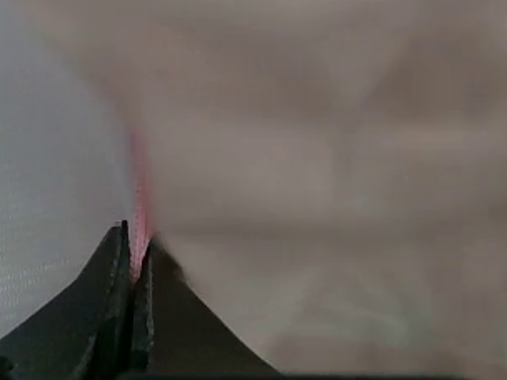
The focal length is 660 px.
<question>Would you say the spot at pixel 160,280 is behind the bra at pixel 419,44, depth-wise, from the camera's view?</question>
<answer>Nope</answer>
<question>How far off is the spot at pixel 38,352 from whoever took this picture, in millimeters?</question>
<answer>78 mm</answer>
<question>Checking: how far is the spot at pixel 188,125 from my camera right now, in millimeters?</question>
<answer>258 mm</answer>
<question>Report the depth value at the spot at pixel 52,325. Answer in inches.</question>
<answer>3.4 in</answer>
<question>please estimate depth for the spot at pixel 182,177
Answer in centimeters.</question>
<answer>25.2 cm</answer>
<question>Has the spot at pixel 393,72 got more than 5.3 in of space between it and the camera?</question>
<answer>Yep</answer>
